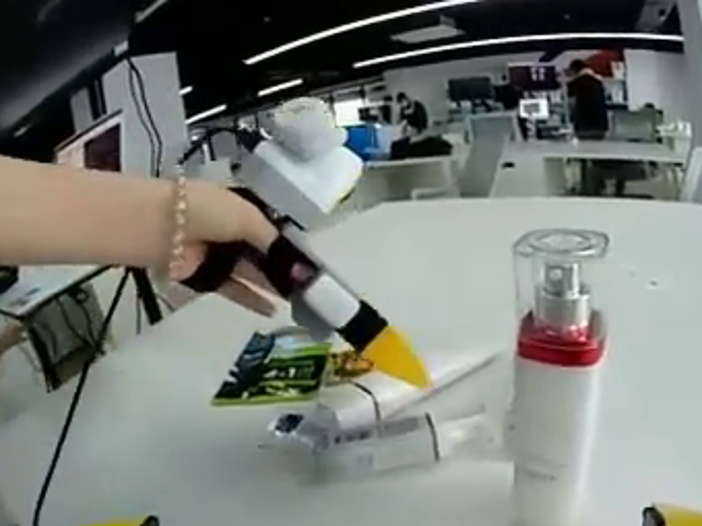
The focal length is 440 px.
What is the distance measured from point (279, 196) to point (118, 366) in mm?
437

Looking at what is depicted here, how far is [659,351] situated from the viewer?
332 millimetres

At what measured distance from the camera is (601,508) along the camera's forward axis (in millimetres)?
199

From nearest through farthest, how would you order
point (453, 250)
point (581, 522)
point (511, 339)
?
1. point (581, 522)
2. point (511, 339)
3. point (453, 250)

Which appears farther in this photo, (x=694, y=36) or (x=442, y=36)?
(x=442, y=36)

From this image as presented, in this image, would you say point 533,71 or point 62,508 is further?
point 533,71

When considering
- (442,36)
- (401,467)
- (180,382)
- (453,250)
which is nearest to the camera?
(401,467)

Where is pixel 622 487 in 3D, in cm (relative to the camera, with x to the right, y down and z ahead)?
(16.8, 13.7, 20.7)

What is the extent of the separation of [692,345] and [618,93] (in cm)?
610.5

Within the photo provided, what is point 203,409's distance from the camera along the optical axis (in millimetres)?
403

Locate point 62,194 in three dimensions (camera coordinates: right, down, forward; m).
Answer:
(-0.160, -0.043, 0.203)

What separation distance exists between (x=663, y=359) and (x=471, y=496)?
233 millimetres

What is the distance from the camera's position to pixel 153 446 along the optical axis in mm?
356

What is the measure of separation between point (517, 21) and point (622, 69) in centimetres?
157.1

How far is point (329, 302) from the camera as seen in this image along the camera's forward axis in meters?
0.255

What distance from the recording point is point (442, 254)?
2.360 feet

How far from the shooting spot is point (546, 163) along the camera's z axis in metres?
2.262

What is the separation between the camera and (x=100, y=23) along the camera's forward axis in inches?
21.09

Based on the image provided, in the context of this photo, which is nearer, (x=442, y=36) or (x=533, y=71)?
(x=533, y=71)

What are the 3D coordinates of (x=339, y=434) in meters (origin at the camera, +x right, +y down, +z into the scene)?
(-0.009, 0.117, 0.285)

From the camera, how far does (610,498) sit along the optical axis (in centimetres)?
20.3

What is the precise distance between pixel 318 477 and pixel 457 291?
1.114ft

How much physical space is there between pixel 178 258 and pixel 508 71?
549.9 centimetres
